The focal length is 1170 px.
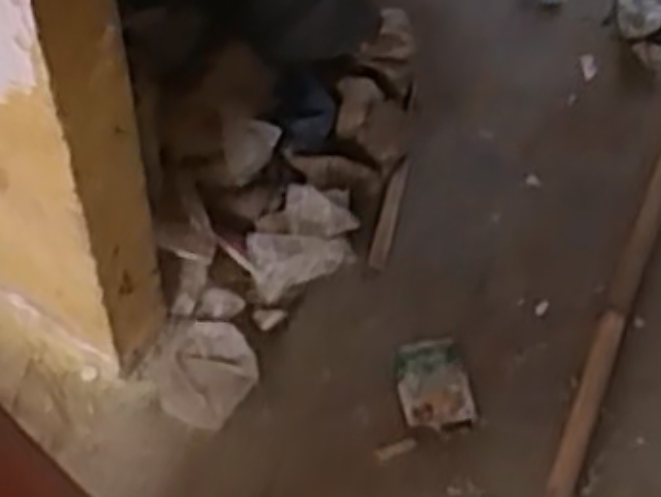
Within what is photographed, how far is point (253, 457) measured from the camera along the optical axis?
5.009ft

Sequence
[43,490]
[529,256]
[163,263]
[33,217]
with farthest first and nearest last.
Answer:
[529,256] > [163,263] > [33,217] > [43,490]

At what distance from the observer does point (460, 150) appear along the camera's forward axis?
173.1 centimetres

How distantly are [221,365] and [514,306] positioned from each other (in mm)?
412

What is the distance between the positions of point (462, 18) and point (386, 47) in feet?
0.60

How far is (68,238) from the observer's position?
123.9 centimetres

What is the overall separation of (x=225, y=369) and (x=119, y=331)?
0.15 meters

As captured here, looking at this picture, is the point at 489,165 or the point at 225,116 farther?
the point at 489,165

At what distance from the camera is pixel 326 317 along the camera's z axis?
159.8cm

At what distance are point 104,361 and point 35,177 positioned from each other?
15.51 inches

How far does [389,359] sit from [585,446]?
0.27 m

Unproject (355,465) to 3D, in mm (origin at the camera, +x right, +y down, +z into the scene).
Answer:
(31, 276, 1514)

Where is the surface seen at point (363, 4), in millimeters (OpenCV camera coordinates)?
(47, -351, 1667)

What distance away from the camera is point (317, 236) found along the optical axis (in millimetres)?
1557

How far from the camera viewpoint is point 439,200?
171.1 centimetres

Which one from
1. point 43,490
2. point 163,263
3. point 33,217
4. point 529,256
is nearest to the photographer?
point 43,490

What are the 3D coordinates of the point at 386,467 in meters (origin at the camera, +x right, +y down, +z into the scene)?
(0.070, 0.277, 1.507)

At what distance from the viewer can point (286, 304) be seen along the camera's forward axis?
1594 millimetres

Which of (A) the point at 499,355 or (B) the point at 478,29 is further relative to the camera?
(B) the point at 478,29

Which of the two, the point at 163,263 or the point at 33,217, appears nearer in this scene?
the point at 33,217

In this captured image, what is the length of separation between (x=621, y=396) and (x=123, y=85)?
2.704 feet

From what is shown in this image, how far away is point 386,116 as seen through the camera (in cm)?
167.7

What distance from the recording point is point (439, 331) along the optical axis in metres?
1.61
